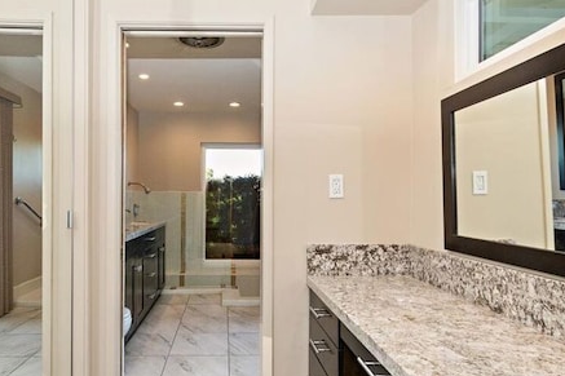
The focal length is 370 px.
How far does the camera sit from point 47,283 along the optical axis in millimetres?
1756

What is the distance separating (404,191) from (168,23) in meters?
1.56

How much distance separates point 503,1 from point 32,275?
2.53 meters

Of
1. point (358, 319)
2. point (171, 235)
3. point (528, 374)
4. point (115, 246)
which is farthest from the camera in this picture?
point (171, 235)

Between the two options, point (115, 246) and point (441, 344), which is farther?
point (115, 246)

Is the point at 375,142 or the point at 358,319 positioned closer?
the point at 358,319

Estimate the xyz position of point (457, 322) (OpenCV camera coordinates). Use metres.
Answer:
(0.56, 0.44, 1.28)

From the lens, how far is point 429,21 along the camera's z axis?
6.57 feet

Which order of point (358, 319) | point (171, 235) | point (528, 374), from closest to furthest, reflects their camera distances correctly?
point (528, 374)
point (358, 319)
point (171, 235)

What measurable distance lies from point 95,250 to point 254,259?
345 cm

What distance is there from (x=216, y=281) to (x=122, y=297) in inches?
132

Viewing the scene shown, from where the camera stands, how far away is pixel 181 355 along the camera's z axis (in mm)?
2952

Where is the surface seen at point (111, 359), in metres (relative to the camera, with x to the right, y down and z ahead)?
(-0.90, 0.90, 1.80)

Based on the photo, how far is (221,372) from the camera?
106 inches

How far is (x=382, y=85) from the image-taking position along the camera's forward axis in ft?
7.00

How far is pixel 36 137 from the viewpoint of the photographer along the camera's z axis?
1.79 metres

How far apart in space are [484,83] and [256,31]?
3.69 feet

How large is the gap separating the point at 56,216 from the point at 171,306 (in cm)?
294

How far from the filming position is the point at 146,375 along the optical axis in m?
2.57

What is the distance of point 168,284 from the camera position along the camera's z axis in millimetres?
4901

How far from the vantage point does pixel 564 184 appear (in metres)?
1.27

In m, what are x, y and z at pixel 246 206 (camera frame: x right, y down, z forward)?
(-0.57, 0.28, 5.47)

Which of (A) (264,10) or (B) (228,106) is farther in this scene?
(B) (228,106)
